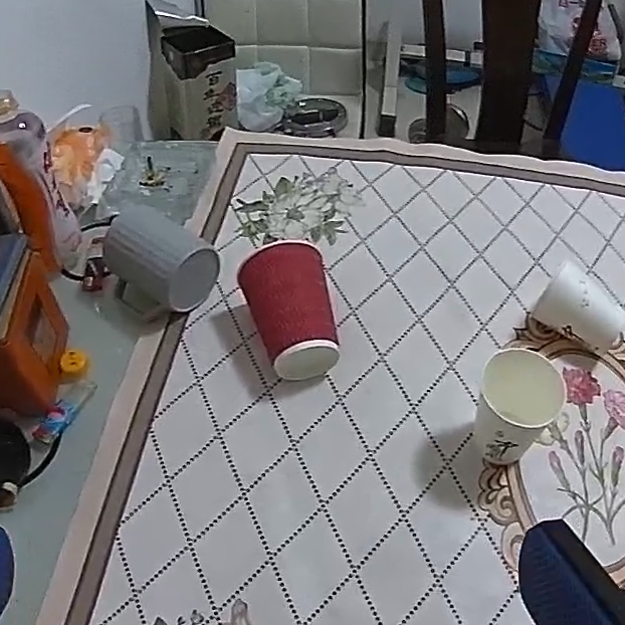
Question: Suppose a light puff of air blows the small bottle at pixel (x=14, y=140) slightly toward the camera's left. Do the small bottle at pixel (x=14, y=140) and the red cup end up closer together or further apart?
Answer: further apart

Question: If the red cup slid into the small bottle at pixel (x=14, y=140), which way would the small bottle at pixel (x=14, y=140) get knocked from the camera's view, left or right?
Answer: left

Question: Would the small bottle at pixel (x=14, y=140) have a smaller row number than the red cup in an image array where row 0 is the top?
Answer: yes

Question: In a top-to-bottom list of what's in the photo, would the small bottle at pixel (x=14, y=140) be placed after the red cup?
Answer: no

